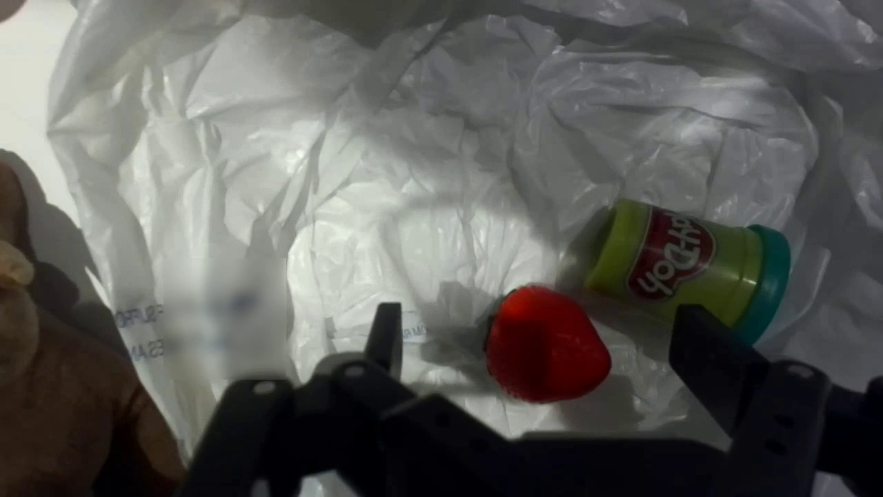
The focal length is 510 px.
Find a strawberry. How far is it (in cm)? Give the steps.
Pixel: (545, 345)
Opposite edges: (508, 293), (571, 399)
Apparent size = sqrt((571 - 508)^2 + (399 - 293)^2) = 123 px
Actual size ≈ 4.6 cm
Distance from the camera = focal length * actual size / apparent size = 510 * 4.6 / 123 = 19.1 cm
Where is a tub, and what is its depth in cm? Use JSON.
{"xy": [690, 259], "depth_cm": 17.1}
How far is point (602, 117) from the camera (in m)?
0.199
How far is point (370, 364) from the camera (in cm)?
11.8
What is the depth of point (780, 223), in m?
0.203
